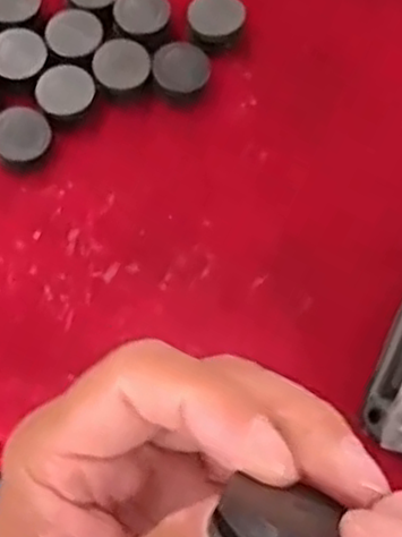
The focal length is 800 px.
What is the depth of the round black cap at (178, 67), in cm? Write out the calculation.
Edge pixels: (181, 41), (181, 101)
Physical size ≈ 3.5 cm
Size in the image = 101 - 41 = 60 px
Depth = focal length × physical size / size in the image = 800 × 3.5 / 60 = 46.7 cm
